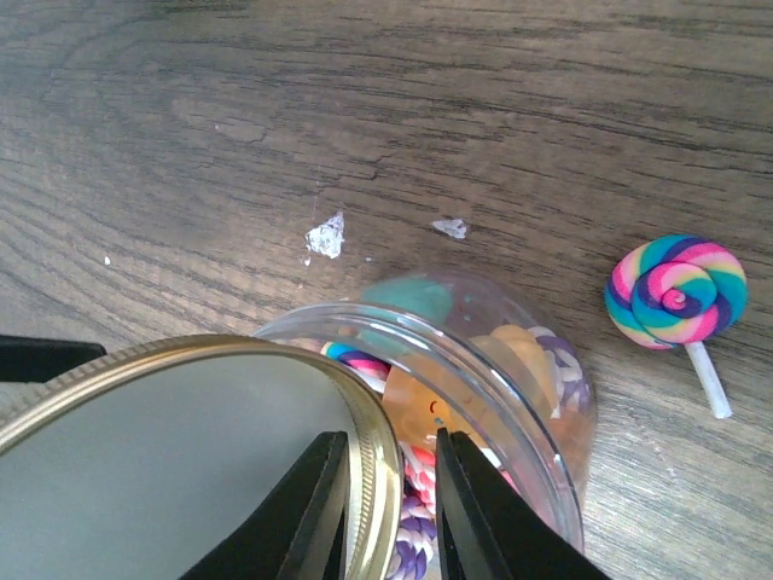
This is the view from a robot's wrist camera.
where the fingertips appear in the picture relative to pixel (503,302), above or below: below
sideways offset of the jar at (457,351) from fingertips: 0.013 m to the right
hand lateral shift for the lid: 0.040 m to the left
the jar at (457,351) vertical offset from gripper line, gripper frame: 0.020 m up
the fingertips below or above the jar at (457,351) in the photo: below
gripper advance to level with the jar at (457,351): 0.010 m
